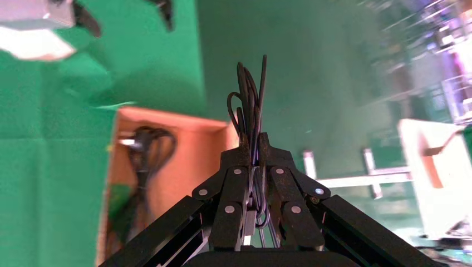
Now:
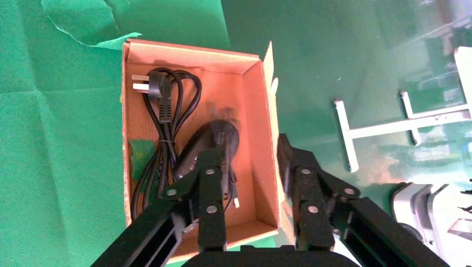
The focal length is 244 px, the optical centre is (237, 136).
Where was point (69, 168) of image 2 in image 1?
[56, 205]
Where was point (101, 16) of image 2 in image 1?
[102, 82]
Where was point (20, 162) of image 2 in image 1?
[14, 197]
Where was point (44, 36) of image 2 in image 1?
[55, 95]
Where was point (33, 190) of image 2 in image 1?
[20, 223]
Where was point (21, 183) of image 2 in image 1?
[12, 216]
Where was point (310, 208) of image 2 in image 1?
on the gripper
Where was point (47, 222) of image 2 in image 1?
[26, 252]
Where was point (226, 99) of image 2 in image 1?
[197, 154]
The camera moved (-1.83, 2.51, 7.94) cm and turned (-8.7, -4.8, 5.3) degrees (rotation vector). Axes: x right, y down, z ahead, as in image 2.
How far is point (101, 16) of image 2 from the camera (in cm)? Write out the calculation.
Match in image 1: (102, 82)
Lens distortion: small
With the camera's turn undone = (102, 82) rotated by (8.7, 4.8, -5.3) degrees = (117, 57)
Shift in y = 57 − 16 = 41 px
Pixels from centre = 57 − 136 = -79 px
Depth = (focal length × move down − pixels from centre × move ahead) / shift = (244 × 2.51 − (-79) × 7.94) / 41 = (612.44 − (-627.26)) / 41 = 1239.7 / 41 = 30.2 cm
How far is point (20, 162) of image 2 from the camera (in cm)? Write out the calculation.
Match in image 1: (14, 197)
Lens distortion: small
With the camera's turn undone = (14, 197) rotated by (8.7, 4.8, -5.3) degrees = (59, 173)
Shift in x = 59 − 20 = 39 px
Pixels from centre = 59 − 237 = -178 px
Depth = (focal length × move right − pixels from centre × move ahead) / shift = (244 × (-1.83) − (-178) × 7.94) / 39 = (-446.52 − (-1413.32)) / 39 = 966.8 / 39 = 24.8 cm
